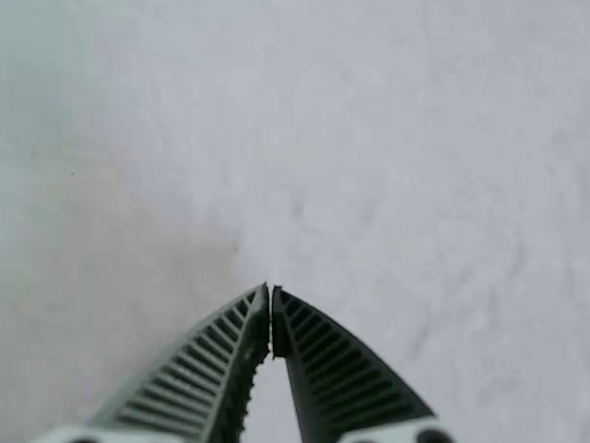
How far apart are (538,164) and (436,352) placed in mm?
80

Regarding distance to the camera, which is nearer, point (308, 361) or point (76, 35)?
point (308, 361)

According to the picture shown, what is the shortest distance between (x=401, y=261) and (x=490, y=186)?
0.145ft

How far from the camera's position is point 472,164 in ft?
0.547

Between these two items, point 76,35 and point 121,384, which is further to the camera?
point 76,35

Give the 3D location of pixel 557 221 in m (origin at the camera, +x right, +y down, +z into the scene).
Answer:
(0.096, 0.000, 0.160)

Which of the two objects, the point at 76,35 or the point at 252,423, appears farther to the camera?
the point at 76,35

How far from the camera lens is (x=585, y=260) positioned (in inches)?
6.16

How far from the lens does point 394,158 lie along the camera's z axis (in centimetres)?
17.0

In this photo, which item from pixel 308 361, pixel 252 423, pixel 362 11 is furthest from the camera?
pixel 362 11

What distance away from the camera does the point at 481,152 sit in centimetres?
16.8

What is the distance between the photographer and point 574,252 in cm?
15.7

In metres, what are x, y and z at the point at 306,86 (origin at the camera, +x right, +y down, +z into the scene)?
(0.005, -0.055, 0.178)

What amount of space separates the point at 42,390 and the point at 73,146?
9.4 centimetres

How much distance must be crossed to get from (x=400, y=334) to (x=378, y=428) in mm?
78

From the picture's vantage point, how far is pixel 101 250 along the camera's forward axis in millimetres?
169

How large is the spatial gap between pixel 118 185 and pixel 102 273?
3.5cm

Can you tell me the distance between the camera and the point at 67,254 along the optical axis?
0.555 ft

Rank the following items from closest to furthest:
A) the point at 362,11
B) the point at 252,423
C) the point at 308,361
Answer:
1. the point at 308,361
2. the point at 252,423
3. the point at 362,11

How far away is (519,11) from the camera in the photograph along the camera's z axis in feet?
0.590

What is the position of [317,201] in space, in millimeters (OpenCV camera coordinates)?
(9, -8, 168)

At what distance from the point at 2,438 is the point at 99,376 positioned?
1.62 inches

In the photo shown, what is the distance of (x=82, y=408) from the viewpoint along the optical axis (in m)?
0.157
